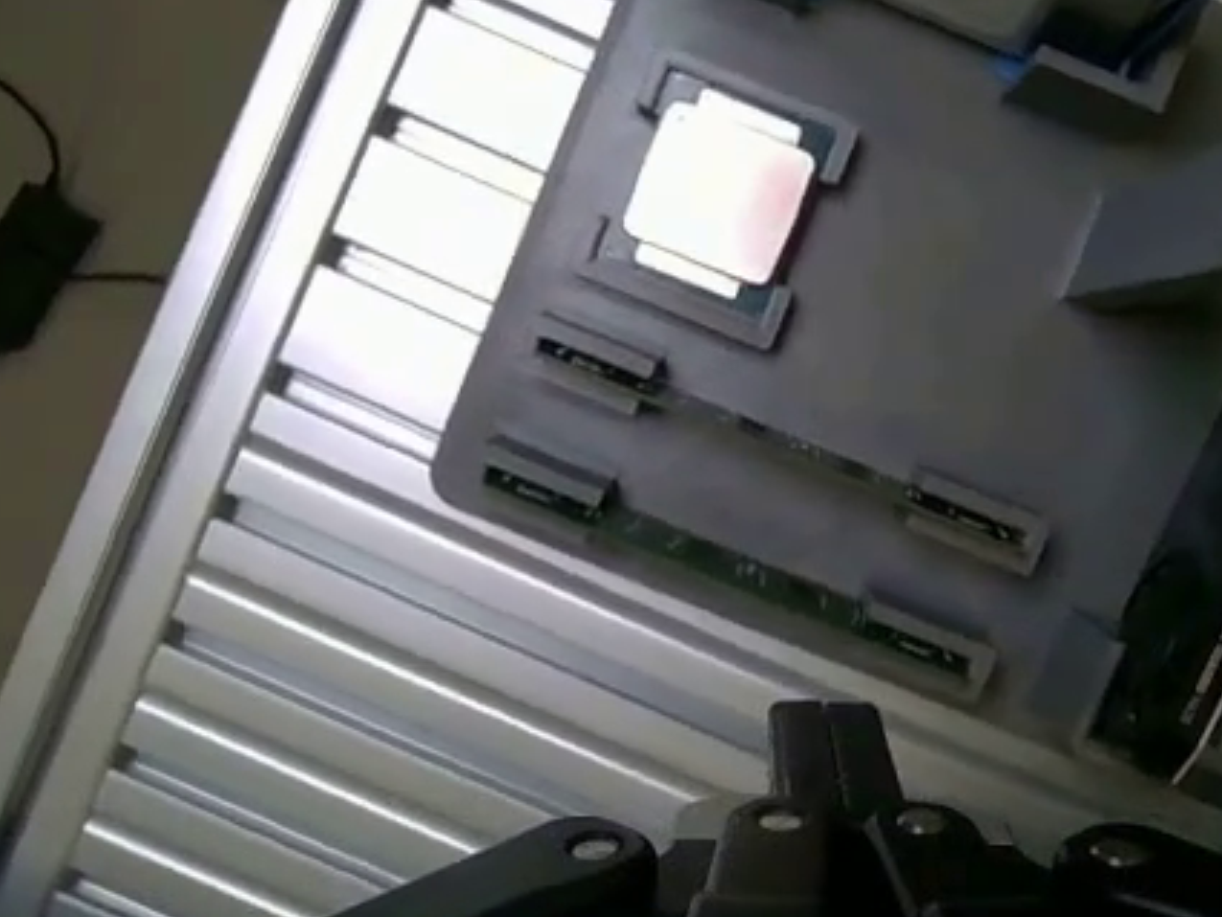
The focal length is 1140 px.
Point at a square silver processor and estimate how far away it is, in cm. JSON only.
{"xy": [726, 173], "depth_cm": 29.9}
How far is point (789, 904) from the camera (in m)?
0.091
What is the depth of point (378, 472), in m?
0.327
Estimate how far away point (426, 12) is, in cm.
32.1
